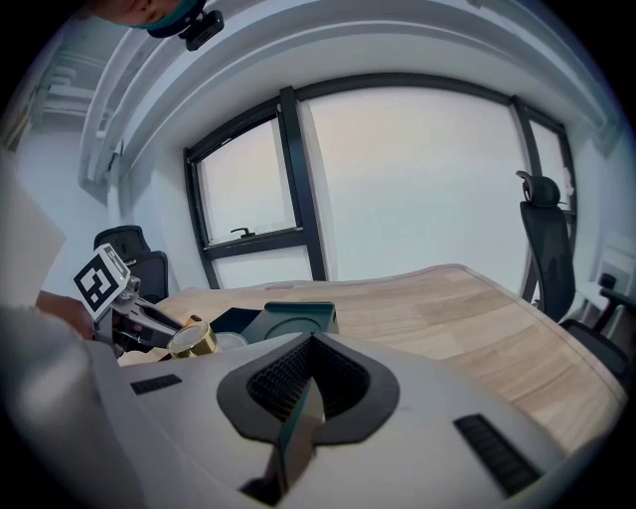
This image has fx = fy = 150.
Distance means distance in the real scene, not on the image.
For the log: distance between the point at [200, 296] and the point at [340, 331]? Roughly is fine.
25 in
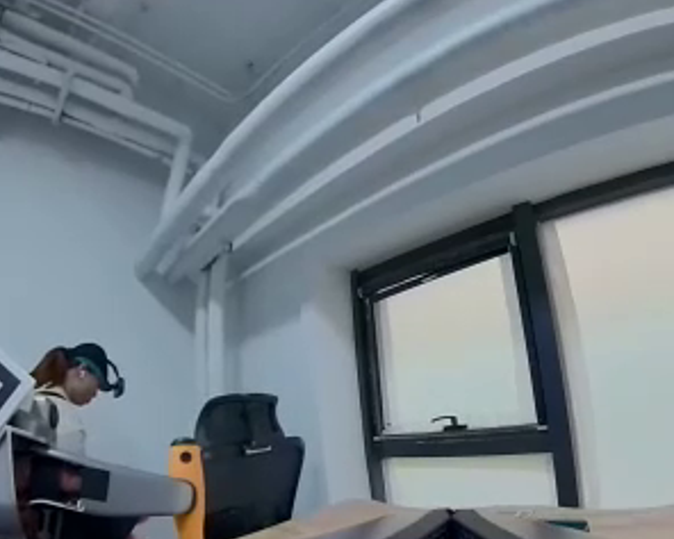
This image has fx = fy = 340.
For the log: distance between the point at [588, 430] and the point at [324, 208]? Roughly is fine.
55 in
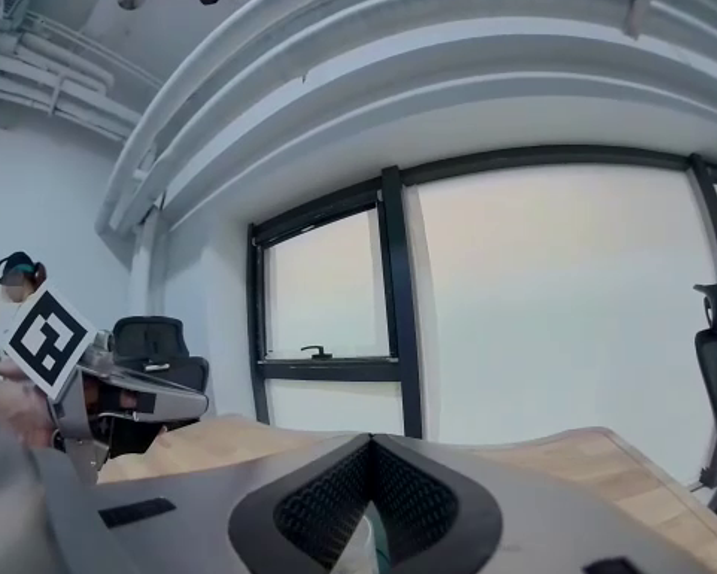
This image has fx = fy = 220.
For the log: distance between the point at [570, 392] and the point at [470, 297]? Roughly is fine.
22 in
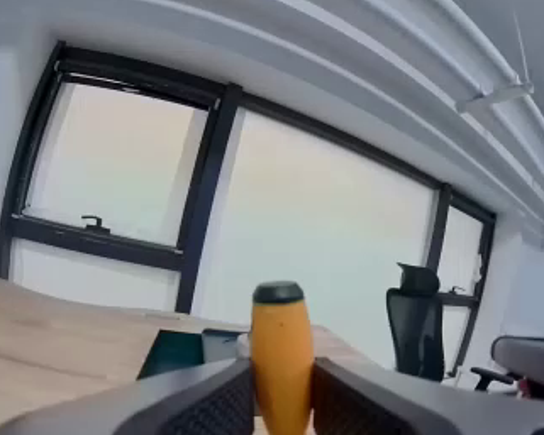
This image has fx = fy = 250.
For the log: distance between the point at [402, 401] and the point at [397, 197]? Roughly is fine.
69 in
